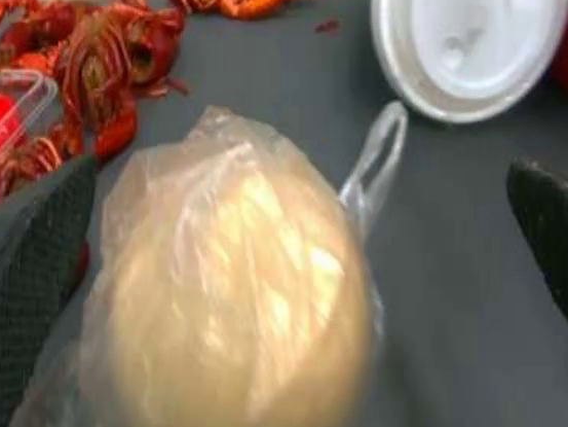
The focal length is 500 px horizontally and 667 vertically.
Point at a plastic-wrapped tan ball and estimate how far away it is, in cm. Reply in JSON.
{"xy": [233, 298], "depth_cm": 12.4}
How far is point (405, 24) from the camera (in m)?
0.23
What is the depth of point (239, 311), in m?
0.12
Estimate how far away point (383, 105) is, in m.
0.27
